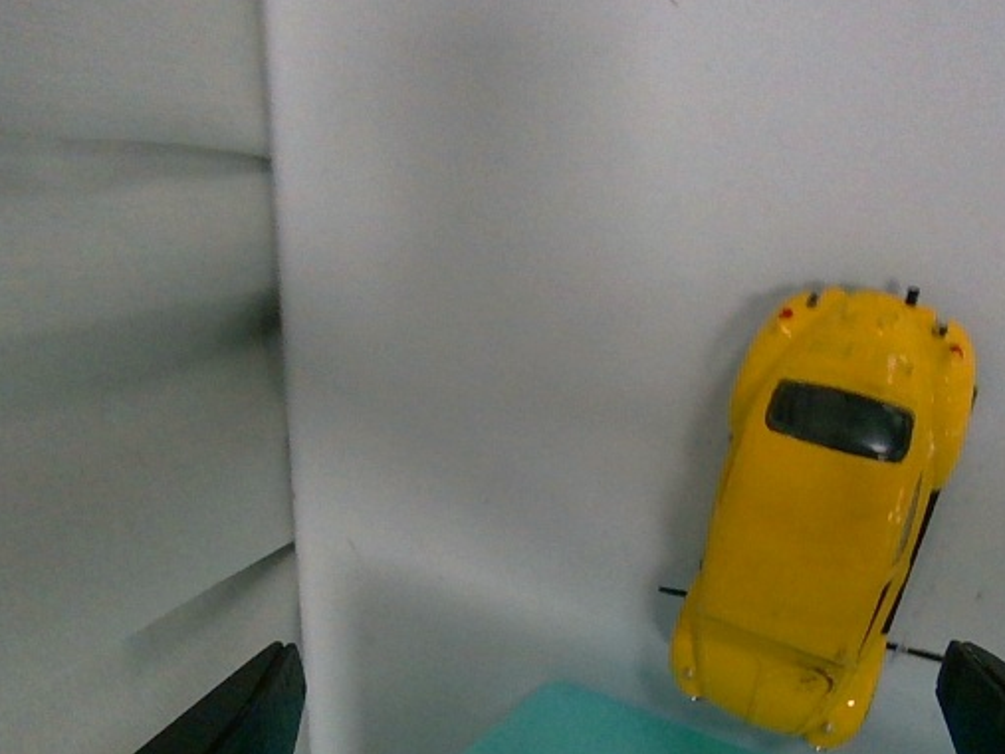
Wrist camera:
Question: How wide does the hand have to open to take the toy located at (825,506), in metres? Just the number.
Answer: 0.041

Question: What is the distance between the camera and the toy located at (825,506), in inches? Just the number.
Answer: 6.0

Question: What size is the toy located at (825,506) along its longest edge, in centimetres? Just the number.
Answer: 10.2

